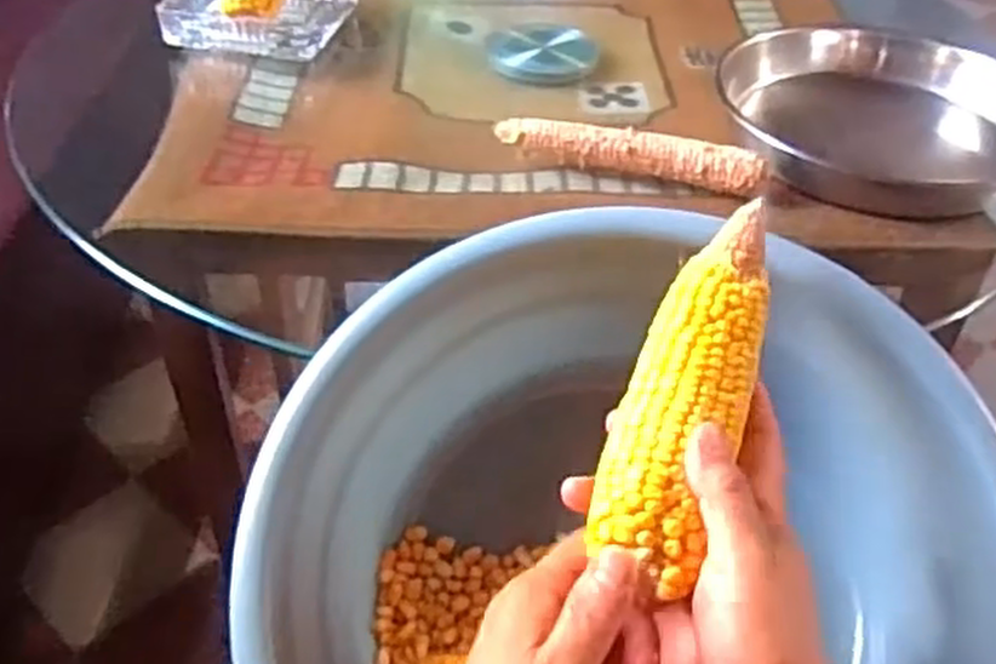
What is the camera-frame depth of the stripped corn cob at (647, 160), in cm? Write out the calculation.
Edges: (492, 130), (770, 179)
True span across the view ≈ 22.2 cm
Span in the image = √((770 - 492)² + (179 - 130)²) = 282 px
Focal length ≈ 940 px
Distance from the camera = focal length · true span / span in the image = 940 · 22.2 / 282 = 74.0 cm
